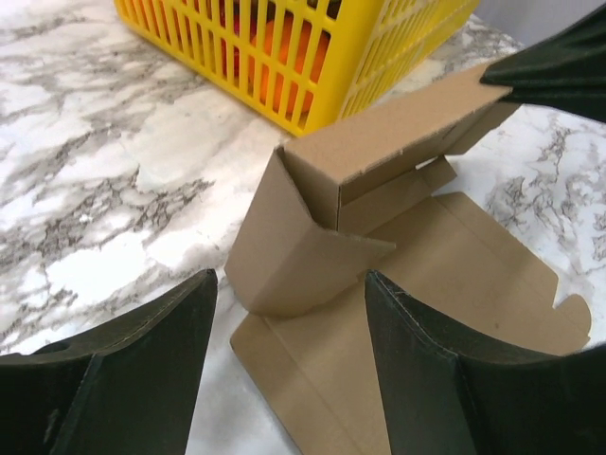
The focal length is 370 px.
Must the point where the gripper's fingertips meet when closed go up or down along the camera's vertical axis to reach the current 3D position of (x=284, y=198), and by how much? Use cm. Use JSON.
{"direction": "up", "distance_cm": 3.1}

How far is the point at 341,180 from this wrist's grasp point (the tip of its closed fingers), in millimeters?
50

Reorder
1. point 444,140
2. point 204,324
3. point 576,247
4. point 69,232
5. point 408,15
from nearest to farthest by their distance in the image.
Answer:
point 204,324
point 69,232
point 408,15
point 444,140
point 576,247

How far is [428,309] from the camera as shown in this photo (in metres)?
0.10

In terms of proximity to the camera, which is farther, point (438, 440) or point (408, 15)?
point (408, 15)

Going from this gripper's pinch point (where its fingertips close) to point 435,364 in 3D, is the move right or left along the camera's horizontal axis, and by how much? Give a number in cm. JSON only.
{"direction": "right", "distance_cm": 3.1}

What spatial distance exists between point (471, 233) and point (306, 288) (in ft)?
0.60

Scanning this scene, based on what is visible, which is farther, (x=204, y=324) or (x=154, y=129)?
(x=154, y=129)

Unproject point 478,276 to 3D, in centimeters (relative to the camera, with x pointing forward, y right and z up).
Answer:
(28.8, 13.5, -3.5)

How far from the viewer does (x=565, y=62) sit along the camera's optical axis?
6.25 inches

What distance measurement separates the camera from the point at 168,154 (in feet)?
0.97

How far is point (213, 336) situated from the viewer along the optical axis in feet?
0.73

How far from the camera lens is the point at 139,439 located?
0.08 metres

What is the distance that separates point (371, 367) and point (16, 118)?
324mm

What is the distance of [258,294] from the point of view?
0.665 ft

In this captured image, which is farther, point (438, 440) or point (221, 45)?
point (221, 45)

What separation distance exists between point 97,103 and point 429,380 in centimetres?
34.3

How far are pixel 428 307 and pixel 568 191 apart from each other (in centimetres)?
36.9

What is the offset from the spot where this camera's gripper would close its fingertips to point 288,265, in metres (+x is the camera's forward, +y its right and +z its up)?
(0.014, -0.001, 0.004)

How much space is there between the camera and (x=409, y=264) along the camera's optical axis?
11.13 inches

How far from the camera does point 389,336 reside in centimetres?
10.8

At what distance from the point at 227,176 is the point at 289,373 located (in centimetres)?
15.8

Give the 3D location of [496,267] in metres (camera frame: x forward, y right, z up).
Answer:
(0.297, 0.154, -0.029)

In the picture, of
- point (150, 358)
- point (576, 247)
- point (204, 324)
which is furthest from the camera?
point (576, 247)

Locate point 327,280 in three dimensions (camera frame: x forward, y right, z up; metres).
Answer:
(0.195, 0.011, -0.025)

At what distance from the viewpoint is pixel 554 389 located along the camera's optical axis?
1.64 inches

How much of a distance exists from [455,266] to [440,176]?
9.5 cm
